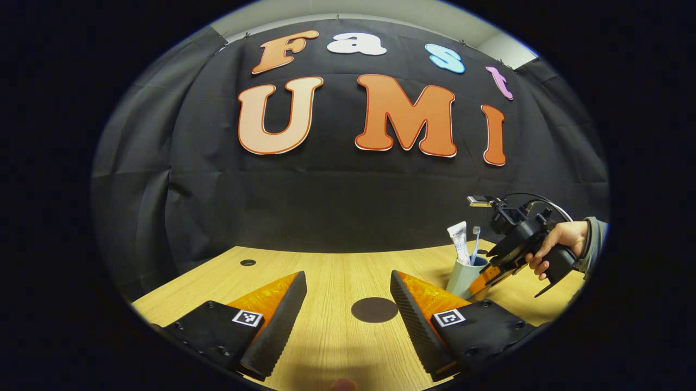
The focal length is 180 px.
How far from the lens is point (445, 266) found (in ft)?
1.519

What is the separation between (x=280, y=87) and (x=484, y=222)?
3.455 feet

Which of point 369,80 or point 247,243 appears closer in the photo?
point 369,80

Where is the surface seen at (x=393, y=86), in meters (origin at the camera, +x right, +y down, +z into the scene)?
(0.156, -0.446, 0.462)

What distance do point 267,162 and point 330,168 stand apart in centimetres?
21.2

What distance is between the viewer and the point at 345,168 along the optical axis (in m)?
0.535

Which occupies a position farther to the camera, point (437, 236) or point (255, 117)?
point (437, 236)

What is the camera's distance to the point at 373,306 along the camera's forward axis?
1.008 ft

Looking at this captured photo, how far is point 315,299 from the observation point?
0.329 meters

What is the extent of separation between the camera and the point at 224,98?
0.441 meters

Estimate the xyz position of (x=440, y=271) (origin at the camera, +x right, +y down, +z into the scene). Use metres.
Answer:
(0.286, 0.249, 0.441)

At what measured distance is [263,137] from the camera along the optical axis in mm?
496

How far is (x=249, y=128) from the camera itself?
0.485 m

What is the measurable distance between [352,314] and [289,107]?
0.672 meters

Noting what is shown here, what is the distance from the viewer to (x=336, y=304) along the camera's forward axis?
31.6 cm

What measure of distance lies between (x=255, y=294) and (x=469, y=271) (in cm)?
37.3

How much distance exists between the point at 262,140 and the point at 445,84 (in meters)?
0.736

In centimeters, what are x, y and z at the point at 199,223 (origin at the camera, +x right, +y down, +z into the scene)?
(-57.4, 10.2, 48.2)

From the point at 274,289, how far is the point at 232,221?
605 mm

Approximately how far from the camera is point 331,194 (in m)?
0.553
